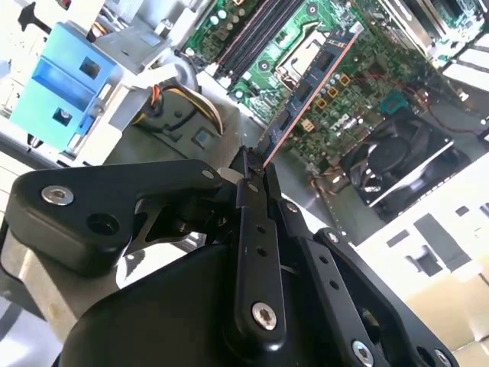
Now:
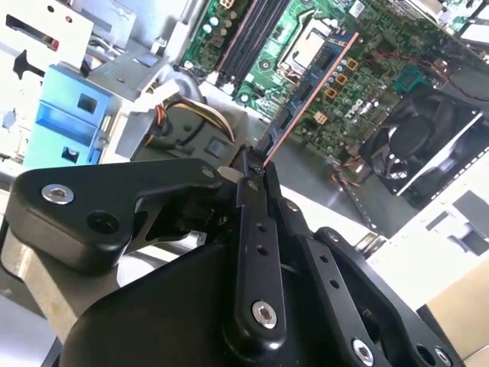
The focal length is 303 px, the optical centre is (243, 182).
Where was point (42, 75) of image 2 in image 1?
[48, 31]
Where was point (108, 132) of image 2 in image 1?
[105, 101]
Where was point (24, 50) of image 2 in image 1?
[33, 3]
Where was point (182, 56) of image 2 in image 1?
[185, 42]
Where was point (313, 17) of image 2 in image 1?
[316, 29]
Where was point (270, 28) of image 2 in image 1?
[275, 31]
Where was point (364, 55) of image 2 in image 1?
[357, 73]
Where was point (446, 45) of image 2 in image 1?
[430, 78]
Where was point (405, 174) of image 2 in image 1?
[378, 189]
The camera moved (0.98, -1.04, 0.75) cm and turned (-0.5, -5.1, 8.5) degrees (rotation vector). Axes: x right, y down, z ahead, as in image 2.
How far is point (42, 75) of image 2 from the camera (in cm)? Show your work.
In image 1: (48, 31)
Lens distortion: small
Without the rotation = (48, 31) rotated by (0.5, 5.1, -8.5) degrees = (65, 63)
Shift in x = 65 - 42 = 23 px
Pixels from centre = 65 - 243 = -178 px
Depth = (focal length × move right - pixels from centre × move ahead) / shift = (303 × 0.98 - (-178) × 0.75) / 23 = (296.94 - (-133.5)) / 23 = 430.44 / 23 = 18.7 cm
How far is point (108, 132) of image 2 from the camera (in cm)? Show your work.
In image 1: (105, 101)
Lens distortion: small
Without the rotation = (105, 101) rotated by (0.5, 5.1, -8.5) degrees = (126, 120)
Shift in x = 126 - 108 = 18 px
Pixels from centre = 126 - 243 = -117 px
Depth = (focal length × move right - pixels from centre × move ahead) / shift = (303 × 0.98 - (-117) × 0.75) / 18 = (296.94 - (-87.75)) / 18 = 384.69 / 18 = 21.4 cm
